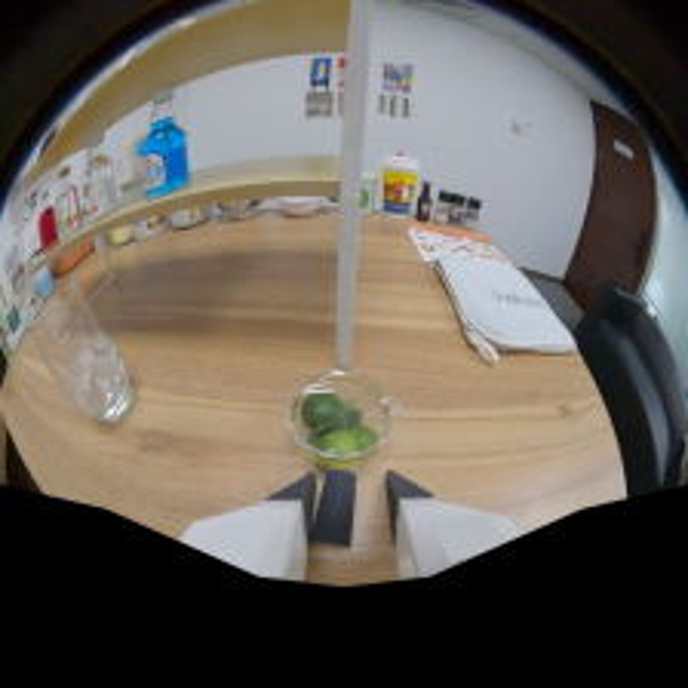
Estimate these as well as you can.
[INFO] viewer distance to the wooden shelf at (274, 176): 141 mm
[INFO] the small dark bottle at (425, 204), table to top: 86 mm
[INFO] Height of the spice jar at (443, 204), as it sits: 74 mm
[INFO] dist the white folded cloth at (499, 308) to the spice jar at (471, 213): 367 mm
